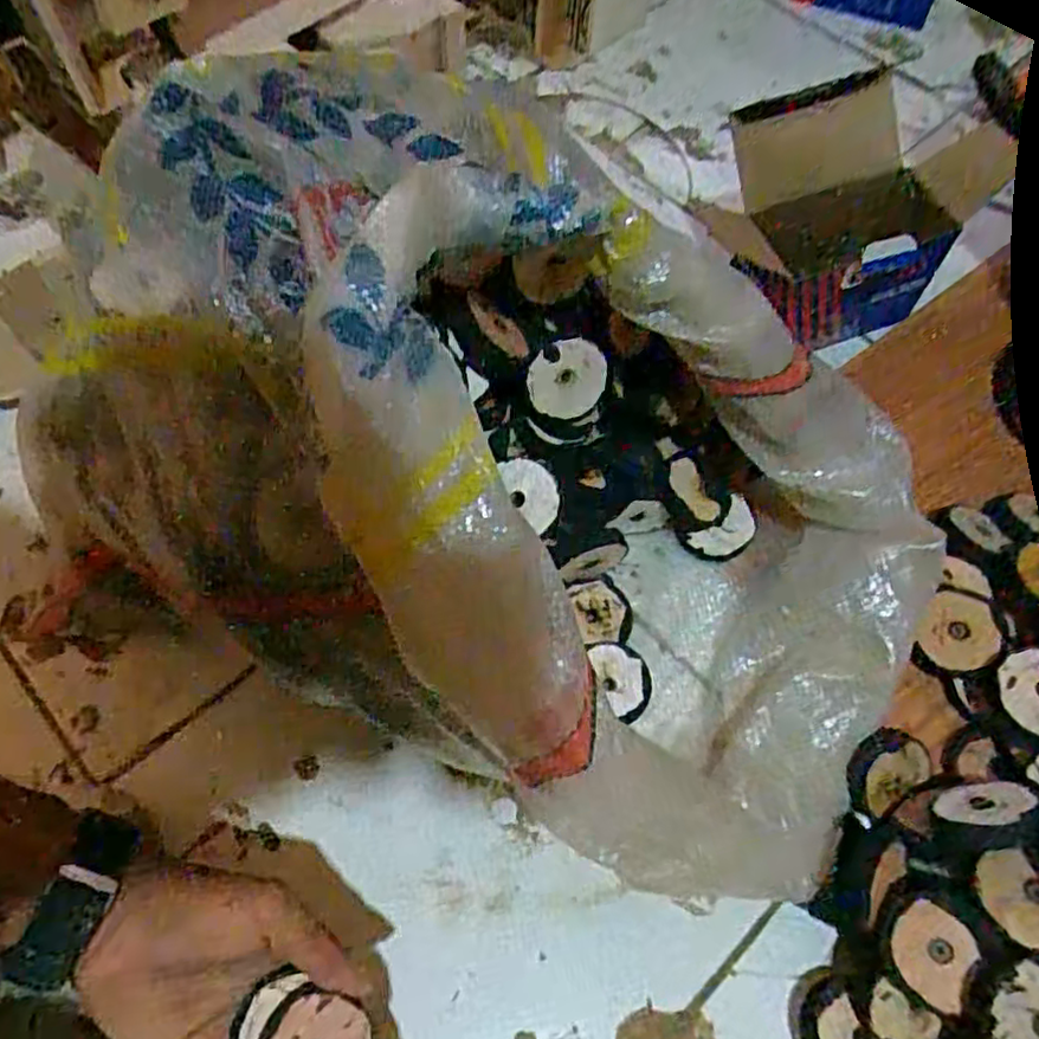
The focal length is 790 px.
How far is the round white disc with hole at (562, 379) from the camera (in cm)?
45.5
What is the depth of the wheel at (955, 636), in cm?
45.8
